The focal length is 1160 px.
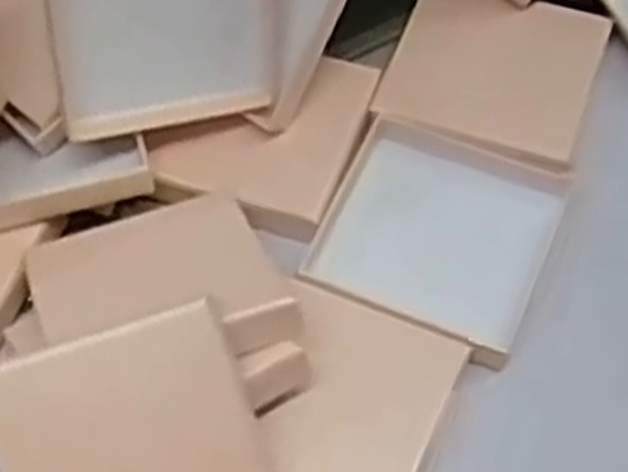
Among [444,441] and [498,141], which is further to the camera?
[498,141]

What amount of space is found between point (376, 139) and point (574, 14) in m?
0.10

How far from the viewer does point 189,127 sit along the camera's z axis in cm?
41.3

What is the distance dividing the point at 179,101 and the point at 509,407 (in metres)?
0.16

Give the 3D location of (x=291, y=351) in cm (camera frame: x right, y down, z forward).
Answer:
(-0.7, 3.5, 35.1)

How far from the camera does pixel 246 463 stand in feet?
1.15

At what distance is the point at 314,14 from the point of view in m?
0.41

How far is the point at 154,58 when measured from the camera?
0.40 meters

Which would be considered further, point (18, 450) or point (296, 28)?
point (296, 28)

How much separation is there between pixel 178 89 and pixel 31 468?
147 millimetres

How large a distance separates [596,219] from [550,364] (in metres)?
0.06

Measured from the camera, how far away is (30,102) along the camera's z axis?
40.7 cm

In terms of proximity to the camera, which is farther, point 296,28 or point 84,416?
point 296,28

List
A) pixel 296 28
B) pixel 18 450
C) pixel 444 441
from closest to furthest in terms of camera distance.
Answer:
pixel 18 450 < pixel 444 441 < pixel 296 28

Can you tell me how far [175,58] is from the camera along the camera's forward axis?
40.6cm

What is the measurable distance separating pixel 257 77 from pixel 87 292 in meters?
0.10

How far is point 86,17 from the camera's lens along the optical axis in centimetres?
38.8

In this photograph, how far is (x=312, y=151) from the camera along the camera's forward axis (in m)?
0.43

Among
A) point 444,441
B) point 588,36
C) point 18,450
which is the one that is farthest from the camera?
point 588,36

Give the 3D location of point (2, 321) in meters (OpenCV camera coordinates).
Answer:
(-0.105, 0.029, 0.384)

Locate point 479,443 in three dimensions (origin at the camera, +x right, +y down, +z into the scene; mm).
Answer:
(53, 67, 374)

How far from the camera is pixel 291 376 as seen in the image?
35.6 centimetres

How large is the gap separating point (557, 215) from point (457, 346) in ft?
0.23
